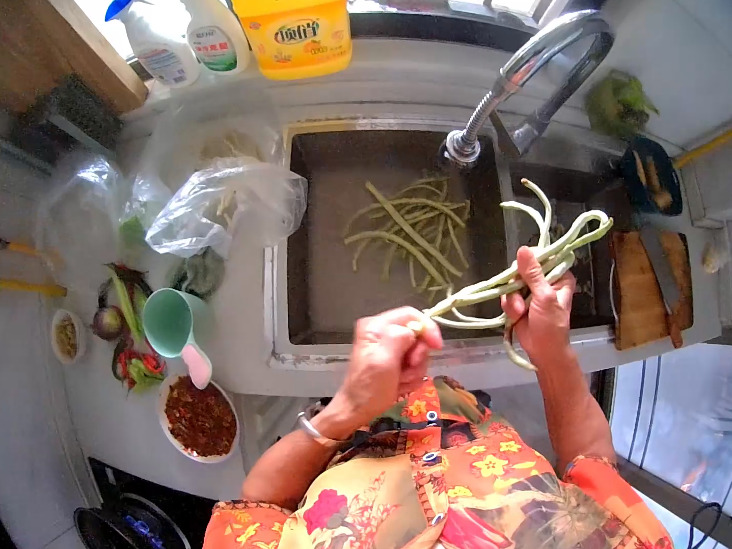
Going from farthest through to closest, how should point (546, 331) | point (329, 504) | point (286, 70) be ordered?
point (286, 70) > point (546, 331) > point (329, 504)

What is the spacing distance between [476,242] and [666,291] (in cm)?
46.1

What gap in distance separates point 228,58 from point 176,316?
0.41 meters

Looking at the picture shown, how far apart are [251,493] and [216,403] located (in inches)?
8.92

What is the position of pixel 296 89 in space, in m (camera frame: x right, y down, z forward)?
(-0.129, -0.343, 0.502)

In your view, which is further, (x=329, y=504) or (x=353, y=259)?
(x=353, y=259)

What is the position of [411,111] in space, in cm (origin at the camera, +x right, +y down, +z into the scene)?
(8.2, -30.3, 52.5)

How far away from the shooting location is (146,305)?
392mm

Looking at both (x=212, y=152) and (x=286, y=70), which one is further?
(x=212, y=152)

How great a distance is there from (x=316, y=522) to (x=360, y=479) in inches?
2.07

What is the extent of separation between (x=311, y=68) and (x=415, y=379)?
1.467ft

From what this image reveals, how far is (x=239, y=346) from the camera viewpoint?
486 millimetres

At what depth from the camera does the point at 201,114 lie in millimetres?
475

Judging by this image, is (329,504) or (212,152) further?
(212,152)

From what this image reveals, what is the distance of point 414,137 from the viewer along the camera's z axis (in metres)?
0.65

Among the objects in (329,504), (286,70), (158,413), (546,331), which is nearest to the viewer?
(329,504)

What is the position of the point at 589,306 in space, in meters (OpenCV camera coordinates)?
(0.541, 0.072, 0.622)

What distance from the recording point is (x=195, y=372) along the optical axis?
0.35 meters

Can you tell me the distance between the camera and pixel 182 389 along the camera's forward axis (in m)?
0.46

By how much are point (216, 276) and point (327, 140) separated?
1.179 feet

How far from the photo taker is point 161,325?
15.21 inches

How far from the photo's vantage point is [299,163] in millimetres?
626

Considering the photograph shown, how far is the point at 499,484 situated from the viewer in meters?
0.19
